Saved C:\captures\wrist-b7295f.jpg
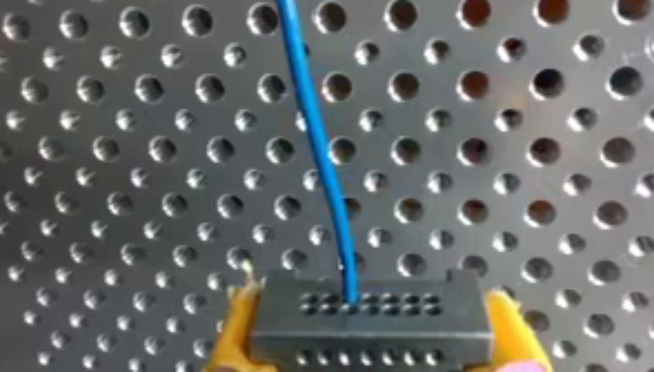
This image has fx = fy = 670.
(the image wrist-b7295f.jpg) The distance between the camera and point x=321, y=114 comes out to 20.6 centimetres.
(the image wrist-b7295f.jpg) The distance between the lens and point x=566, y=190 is 19.8 centimetres.
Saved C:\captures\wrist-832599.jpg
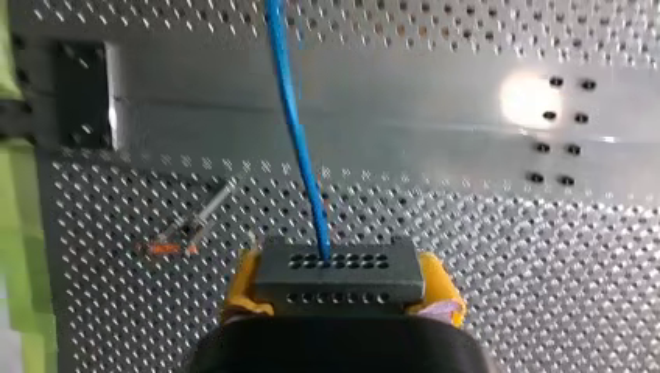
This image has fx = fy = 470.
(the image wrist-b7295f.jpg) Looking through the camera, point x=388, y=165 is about 20.7 centimetres away.
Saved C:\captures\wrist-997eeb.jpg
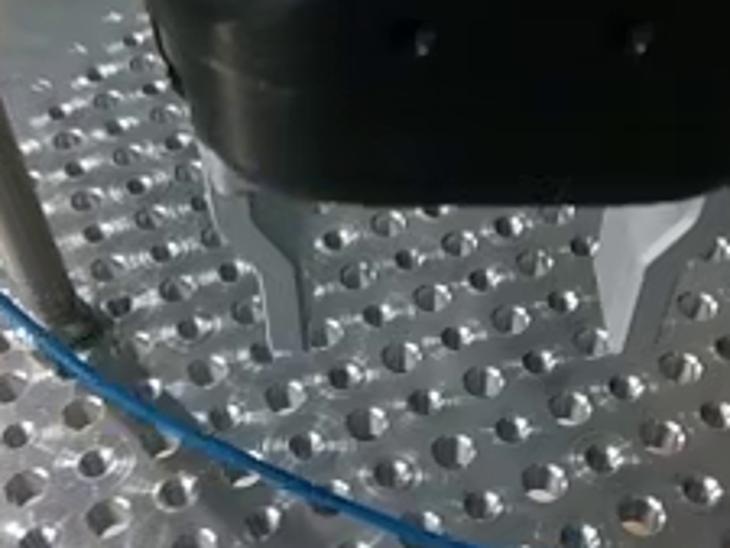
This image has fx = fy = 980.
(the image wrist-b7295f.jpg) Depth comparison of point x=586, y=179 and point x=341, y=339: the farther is point x=586, y=179.
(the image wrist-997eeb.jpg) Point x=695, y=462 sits 20.5 centimetres from the camera.
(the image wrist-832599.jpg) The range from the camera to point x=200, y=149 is 46.5 centimetres.
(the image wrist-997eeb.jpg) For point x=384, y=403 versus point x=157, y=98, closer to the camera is point x=384, y=403.
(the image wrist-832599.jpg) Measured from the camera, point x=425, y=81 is 43.9 centimetres away.
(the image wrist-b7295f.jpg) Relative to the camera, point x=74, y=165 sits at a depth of 23.3 centimetres.
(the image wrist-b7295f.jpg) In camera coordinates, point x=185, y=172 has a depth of 22.4 centimetres.
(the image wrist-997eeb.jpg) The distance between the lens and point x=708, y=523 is 19.5 centimetres.
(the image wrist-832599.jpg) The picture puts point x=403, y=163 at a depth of 46.3 centimetres.
